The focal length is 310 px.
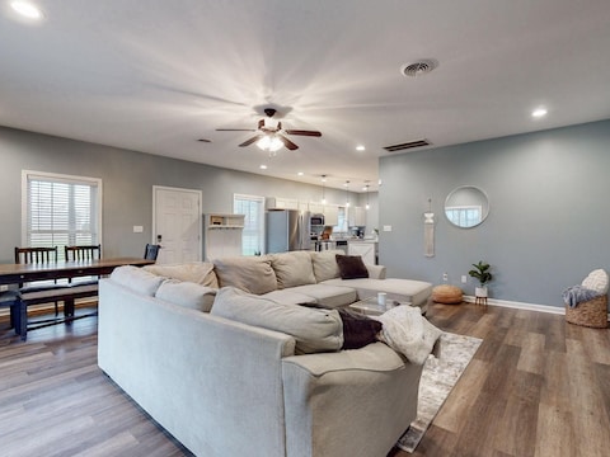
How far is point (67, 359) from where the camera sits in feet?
9.98

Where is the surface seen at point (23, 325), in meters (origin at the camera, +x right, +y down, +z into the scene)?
(-2.96, 1.03, 3.54)

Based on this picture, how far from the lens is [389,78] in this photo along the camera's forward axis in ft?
9.41

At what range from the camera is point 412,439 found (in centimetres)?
175

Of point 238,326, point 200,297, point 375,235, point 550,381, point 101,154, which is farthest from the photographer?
point 375,235

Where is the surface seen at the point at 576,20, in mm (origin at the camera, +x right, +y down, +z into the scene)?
(1872, -1431, 2042)

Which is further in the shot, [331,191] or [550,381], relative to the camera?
[331,191]

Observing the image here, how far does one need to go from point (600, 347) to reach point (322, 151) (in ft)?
15.0

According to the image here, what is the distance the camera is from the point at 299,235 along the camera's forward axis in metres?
7.95

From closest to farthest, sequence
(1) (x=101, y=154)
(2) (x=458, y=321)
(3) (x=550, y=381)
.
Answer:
(3) (x=550, y=381) → (2) (x=458, y=321) → (1) (x=101, y=154)

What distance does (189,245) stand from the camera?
6.69m

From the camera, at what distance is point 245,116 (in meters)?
3.96

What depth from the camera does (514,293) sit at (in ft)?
15.0

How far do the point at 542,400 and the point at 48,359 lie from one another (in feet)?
13.5

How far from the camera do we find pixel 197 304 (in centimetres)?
184

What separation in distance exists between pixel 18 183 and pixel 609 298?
8.21m

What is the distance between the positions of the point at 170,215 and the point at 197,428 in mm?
5313

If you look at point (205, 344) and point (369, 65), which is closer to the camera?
point (205, 344)

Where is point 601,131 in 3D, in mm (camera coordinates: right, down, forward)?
(3930, -1286, 3899)

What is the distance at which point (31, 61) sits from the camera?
2802 millimetres

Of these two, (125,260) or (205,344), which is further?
(125,260)

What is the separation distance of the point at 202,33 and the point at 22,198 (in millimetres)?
4230

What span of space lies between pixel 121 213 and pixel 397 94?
16.3 ft
